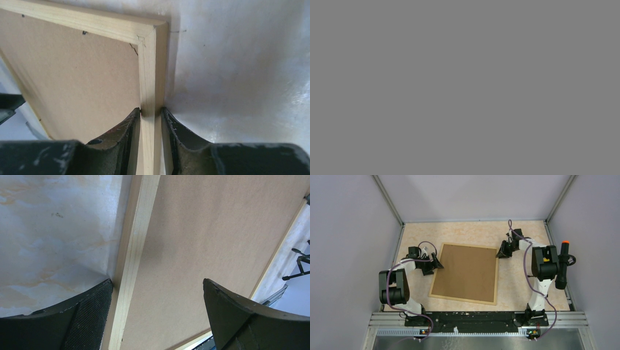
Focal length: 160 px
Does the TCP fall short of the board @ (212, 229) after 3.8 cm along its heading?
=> yes
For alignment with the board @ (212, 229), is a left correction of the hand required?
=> no
